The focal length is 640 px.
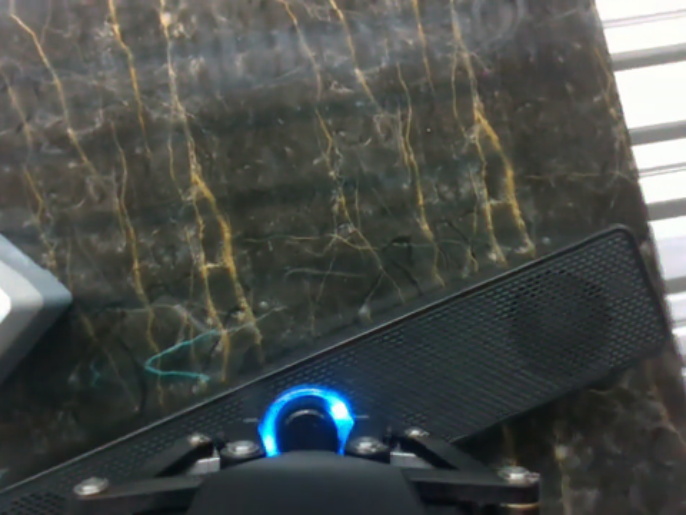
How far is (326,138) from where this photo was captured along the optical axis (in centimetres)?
31.9

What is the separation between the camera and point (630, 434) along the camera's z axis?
0.328m

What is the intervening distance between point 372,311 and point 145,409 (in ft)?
0.396

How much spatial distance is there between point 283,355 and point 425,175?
113 millimetres

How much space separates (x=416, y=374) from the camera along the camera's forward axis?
0.265 meters

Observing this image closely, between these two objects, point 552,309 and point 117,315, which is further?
point 117,315

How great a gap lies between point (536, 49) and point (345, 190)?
12.0 centimetres

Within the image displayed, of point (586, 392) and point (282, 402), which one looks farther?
point (586, 392)

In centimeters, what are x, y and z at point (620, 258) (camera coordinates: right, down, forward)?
(11.4, 0.0, 27.2)

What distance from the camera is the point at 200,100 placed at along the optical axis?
31.5 cm

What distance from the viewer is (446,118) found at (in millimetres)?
324

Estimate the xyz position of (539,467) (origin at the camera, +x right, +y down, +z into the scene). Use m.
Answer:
(0.096, 0.103, 0.324)

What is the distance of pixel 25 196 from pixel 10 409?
0.103 metres

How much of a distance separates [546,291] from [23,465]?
0.255 metres

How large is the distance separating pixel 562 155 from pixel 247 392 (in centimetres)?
19.5

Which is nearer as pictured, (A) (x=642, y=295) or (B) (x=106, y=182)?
(A) (x=642, y=295)

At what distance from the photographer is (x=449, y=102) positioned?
1.065 feet

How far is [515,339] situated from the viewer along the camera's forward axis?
268 millimetres

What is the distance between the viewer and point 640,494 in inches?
12.90

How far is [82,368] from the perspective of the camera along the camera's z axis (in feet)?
1.014

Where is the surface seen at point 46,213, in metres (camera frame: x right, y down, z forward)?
(-0.144, -0.021, 0.309)
